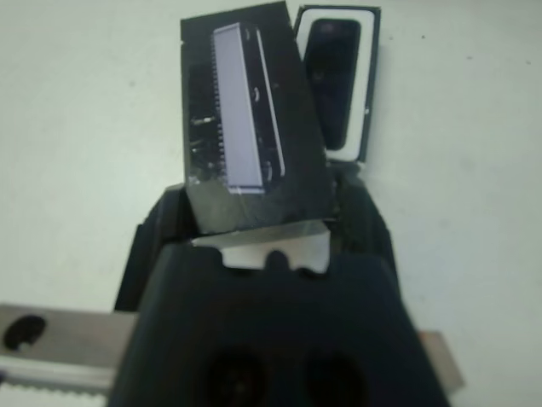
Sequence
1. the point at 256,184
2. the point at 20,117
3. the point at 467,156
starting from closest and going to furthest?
1. the point at 256,184
2. the point at 467,156
3. the point at 20,117

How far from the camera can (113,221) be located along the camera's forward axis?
15.6 centimetres

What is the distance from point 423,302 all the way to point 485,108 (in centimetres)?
11.6

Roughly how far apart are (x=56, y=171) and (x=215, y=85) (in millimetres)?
154

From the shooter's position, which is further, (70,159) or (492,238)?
(70,159)

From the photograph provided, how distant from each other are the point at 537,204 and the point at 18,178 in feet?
1.083

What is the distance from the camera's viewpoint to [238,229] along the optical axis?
0.291 feet

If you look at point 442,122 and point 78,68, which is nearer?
point 442,122

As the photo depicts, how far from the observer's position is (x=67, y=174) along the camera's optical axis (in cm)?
17.5

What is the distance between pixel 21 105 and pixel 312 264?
282 millimetres

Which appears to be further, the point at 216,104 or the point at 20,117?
the point at 20,117

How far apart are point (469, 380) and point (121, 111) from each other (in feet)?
0.850

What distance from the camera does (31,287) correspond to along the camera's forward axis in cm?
14.9

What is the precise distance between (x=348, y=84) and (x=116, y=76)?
0.186 m

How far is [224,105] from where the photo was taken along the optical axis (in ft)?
0.341

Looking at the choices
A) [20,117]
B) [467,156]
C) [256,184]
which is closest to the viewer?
[256,184]

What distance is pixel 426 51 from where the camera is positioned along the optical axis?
167mm

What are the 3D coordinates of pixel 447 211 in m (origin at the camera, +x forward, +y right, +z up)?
(0.132, 0.089, -0.004)

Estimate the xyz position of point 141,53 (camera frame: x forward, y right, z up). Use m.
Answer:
(0.206, -0.110, 0.127)

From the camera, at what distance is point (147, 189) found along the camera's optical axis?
0.527 ft

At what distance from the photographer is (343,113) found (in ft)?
0.436

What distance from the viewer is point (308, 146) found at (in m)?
0.097

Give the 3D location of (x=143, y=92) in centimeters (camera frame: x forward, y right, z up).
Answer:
(19.1, -9.9, 8.6)
